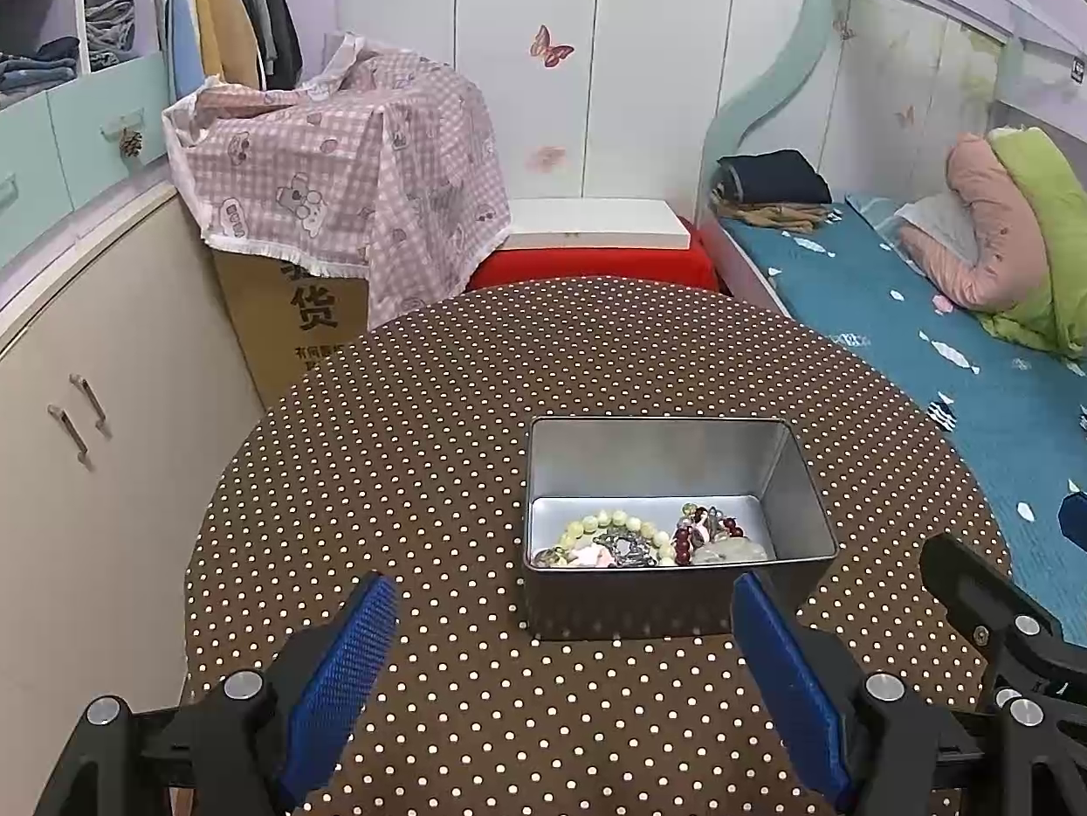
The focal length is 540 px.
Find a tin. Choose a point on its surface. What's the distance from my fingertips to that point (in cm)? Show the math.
Where the fingertips would meet: at (567, 579), depth: about 13.1 cm
Tin: at (802, 500), depth: about 26.2 cm
Ahead = object depth - fingertip depth = 26.2 - 13.1 = 13.1 cm
Right of the fingertips: about 12.2 cm
Down from the fingertips: about -0.3 cm
Straight-line distance = sqrt(ahead^2 + right^2 + down^2) = sqrt(13.1^2 + 12.2^2 + (-0.3)^2) = 17.9 cm
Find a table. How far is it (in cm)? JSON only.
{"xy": [409, 465], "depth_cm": 35.1}
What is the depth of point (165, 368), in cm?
80.1
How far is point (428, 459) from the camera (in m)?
0.354
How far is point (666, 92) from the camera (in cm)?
139.3
